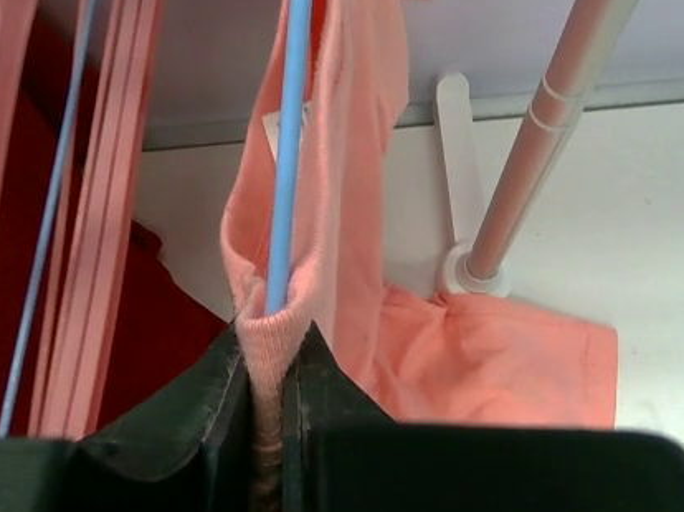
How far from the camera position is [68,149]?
0.273 meters

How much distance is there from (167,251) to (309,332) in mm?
446

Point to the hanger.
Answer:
(298, 96)

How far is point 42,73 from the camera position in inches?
17.68

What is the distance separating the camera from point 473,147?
56.7 cm

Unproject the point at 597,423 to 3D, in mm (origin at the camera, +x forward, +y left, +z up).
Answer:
(502, -192, -127)

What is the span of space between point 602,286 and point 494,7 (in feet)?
0.785

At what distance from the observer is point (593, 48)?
0.792 feet

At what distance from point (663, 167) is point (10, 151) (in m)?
0.519

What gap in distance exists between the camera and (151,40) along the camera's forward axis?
0.959ft

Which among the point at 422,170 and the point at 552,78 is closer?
the point at 552,78

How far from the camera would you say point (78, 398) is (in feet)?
0.749

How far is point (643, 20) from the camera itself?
539 millimetres

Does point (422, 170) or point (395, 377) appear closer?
point (395, 377)

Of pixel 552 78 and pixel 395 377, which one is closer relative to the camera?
pixel 552 78

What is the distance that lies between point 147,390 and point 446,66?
52.5 cm

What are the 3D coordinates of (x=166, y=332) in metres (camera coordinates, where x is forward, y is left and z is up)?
(0.462, 0.128, -0.056)

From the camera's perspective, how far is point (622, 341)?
1.724 feet
